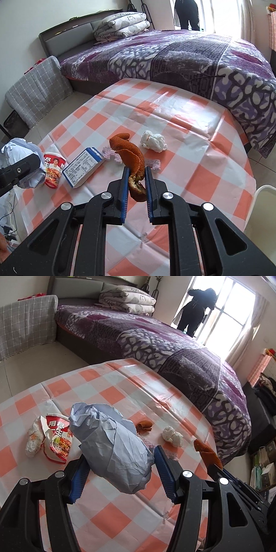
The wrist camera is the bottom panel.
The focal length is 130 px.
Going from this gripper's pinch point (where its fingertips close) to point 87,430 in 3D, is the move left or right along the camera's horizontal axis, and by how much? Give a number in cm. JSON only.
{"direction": "left", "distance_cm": 2.4}

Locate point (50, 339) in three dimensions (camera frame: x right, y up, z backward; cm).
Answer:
(-82.7, 74.6, -91.2)

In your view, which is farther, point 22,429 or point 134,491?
point 22,429

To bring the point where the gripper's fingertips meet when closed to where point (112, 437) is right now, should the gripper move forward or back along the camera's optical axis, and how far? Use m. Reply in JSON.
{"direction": "back", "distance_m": 0.036}

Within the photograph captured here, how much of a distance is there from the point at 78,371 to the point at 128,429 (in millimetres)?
372

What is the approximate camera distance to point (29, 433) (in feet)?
0.628

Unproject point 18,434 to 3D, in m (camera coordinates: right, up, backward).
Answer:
(-0.262, -0.046, -0.197)

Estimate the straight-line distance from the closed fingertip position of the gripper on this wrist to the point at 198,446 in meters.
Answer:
0.125

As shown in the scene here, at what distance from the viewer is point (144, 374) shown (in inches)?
19.45

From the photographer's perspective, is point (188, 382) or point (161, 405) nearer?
point (161, 405)

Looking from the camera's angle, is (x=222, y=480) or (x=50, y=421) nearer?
(x=222, y=480)

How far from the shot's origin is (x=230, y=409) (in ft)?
1.534

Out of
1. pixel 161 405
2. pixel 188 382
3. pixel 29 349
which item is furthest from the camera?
pixel 29 349

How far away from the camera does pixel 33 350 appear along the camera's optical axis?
797 mm

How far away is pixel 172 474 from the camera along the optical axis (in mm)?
80

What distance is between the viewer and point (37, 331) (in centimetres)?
73.5

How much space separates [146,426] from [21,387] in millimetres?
786

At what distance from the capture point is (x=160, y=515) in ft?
0.681

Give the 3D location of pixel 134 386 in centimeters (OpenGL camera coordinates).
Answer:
(-0.9, 8.9, -41.4)

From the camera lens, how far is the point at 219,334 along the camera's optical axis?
1.719m

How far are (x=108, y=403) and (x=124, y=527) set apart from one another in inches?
11.76

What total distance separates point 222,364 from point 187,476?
1.490m

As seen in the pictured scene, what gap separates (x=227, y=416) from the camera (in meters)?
0.471

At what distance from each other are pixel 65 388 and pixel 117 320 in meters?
0.701

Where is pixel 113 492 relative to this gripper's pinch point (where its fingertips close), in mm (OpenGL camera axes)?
(-29, -112, -85)

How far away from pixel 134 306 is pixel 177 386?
141.4cm

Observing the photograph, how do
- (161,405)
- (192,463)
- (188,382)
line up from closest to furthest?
(192,463) < (161,405) < (188,382)
